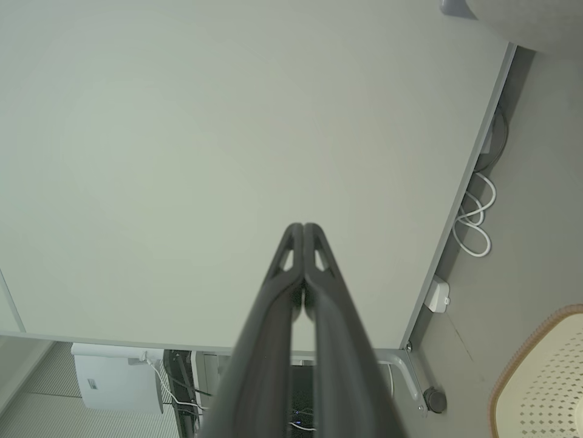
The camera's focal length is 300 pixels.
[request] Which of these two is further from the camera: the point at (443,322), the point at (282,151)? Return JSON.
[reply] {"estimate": "point at (443,322)"}
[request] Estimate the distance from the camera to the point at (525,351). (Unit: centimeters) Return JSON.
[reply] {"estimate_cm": 38.5}
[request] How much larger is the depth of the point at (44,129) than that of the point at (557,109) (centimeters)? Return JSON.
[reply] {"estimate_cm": 10.4}
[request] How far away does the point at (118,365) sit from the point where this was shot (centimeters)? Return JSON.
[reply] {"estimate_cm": 105.1}
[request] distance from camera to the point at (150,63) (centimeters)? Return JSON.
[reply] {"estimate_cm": 56.7}
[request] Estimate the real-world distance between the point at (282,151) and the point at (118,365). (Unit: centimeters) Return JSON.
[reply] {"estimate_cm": 97.2}
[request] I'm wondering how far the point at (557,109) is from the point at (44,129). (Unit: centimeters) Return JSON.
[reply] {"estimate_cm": 102.3}
